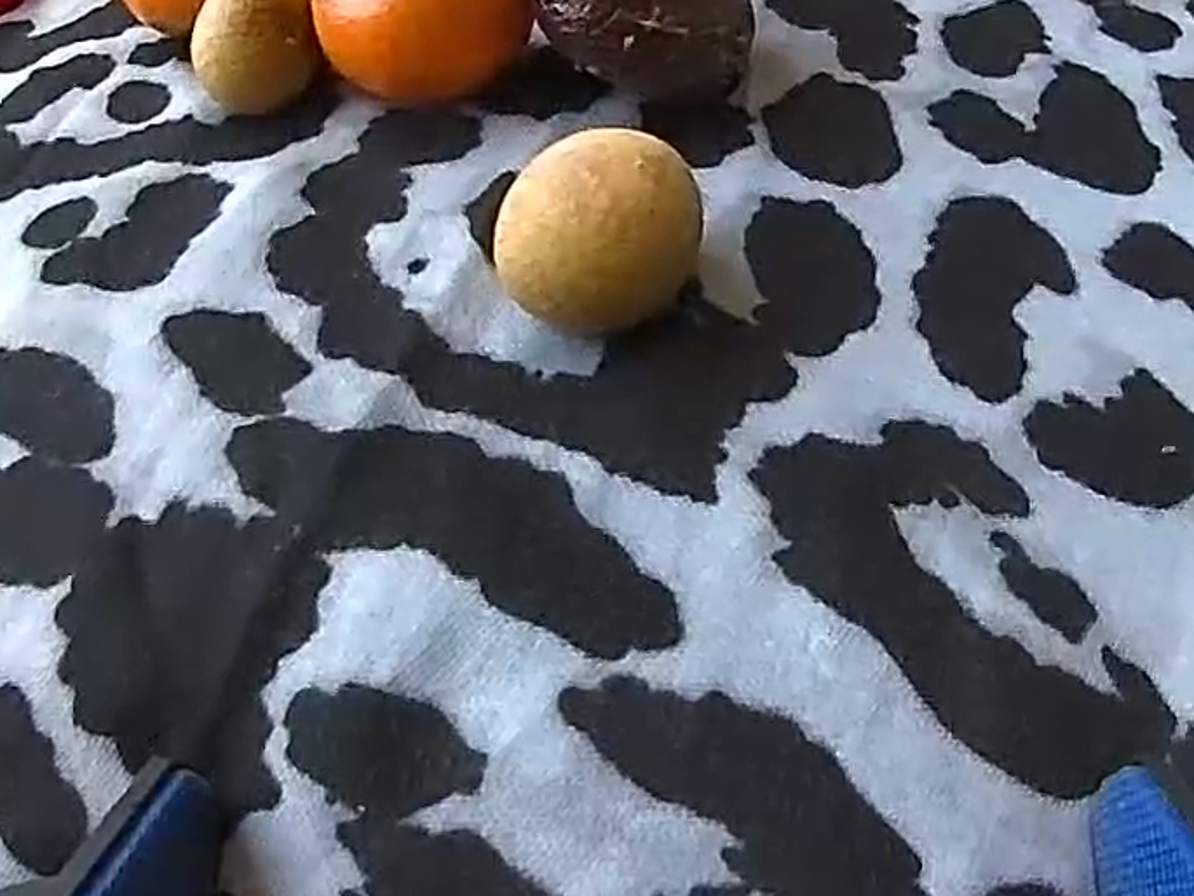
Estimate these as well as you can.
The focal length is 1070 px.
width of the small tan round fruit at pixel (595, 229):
2.7 cm
